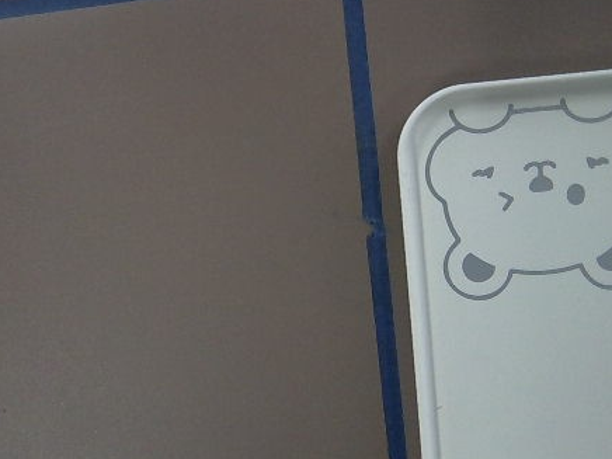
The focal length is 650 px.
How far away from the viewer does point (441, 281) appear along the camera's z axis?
34.4cm

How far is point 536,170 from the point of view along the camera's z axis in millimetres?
337

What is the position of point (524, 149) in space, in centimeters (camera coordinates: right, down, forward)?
(11.0, -4.1, 33.6)

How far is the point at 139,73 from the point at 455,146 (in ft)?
0.55

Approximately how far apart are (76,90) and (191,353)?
15.3 cm

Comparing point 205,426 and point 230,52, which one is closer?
point 230,52

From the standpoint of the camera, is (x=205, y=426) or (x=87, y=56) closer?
(x=87, y=56)

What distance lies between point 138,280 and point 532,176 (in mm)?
212

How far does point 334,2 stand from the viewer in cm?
32.9

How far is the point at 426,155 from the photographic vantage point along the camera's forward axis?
33.7cm

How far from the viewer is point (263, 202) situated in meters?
0.34

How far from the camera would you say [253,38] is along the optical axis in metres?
0.33

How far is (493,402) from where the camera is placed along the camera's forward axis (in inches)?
13.83

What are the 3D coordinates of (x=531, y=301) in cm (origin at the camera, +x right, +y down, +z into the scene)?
(11.6, 3.7, 34.5)

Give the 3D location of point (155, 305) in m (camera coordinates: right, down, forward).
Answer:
(-0.082, 0.041, 0.350)

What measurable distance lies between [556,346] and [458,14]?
177 millimetres

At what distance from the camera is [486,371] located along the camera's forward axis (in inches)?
13.76

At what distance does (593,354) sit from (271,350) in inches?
6.54

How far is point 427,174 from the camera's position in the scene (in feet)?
1.11

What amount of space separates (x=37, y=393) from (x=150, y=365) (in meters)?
0.07
